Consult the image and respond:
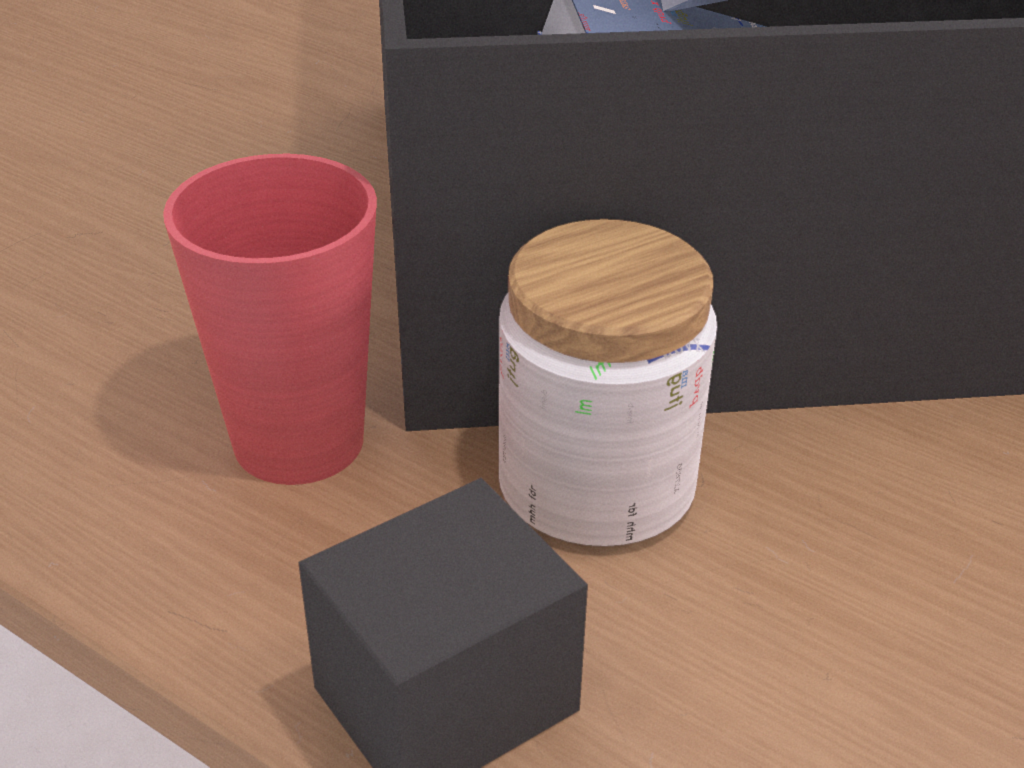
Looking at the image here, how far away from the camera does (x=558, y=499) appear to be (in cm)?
49.0

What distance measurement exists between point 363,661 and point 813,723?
0.15m

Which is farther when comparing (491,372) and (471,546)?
(491,372)

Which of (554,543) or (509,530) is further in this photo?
(554,543)

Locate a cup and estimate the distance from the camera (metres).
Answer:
[281,307], 0.468 metres

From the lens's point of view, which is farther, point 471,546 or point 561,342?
point 561,342

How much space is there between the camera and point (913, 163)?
19.79 inches

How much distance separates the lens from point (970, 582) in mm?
495

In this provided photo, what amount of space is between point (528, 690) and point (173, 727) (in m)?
0.13

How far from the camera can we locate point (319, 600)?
410 mm

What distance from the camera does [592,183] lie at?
494mm

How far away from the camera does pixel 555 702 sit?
434mm

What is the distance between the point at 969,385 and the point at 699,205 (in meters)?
0.16

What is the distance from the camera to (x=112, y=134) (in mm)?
758

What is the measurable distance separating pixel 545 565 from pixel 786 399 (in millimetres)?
195

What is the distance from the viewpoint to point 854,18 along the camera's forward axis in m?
0.78

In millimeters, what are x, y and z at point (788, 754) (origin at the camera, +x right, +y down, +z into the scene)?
(90, 120, 435)

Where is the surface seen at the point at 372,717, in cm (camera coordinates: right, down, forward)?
(-4.2, 10.2, 40.8)
